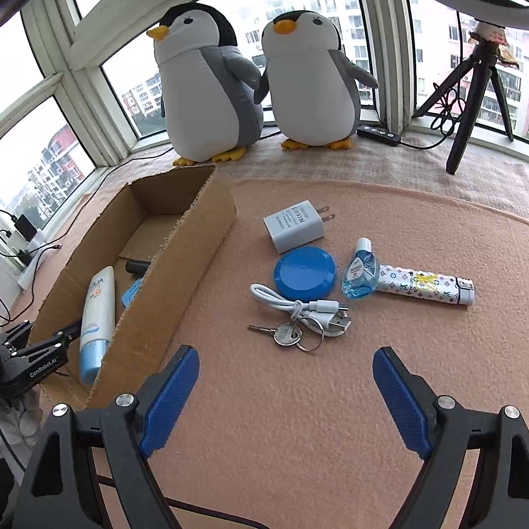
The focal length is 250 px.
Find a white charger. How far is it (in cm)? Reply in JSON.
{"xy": [294, 231], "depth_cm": 21.4}
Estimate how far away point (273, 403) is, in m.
0.158
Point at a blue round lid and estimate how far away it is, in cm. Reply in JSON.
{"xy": [304, 274], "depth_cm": 19.5}
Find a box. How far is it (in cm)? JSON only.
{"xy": [185, 257], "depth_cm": 19.6}
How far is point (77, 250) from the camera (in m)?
0.227
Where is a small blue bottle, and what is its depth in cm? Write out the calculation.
Pixel: (358, 274)
Edges: (347, 266), (379, 274)
Apparent size = sqrt((379 - 347)**2 + (274 - 266)**2) = 33 px
Actual size ~ 2.5 cm
Depth = focal length * actual size / apparent size = 250 * 2.5 / 33 = 18.9 cm
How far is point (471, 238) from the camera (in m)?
0.192
